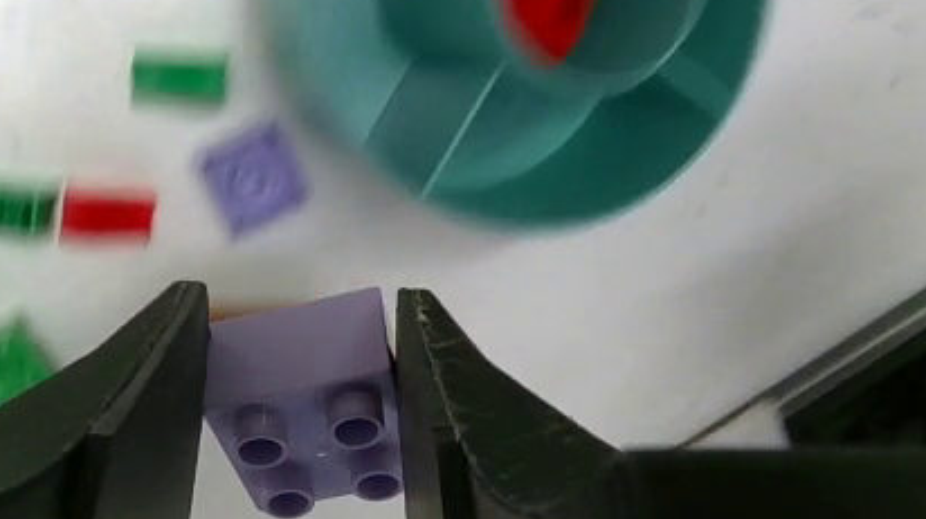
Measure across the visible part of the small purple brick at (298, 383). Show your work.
Real size ~ 3.5 cm
Opposite edges: (283, 308), (322, 499)
Apparent size = sqrt((322 - 283)**2 + (499 - 308)**2) = 195 px
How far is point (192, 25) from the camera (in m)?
0.317
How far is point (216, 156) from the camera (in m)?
0.326
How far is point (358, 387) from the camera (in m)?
0.141
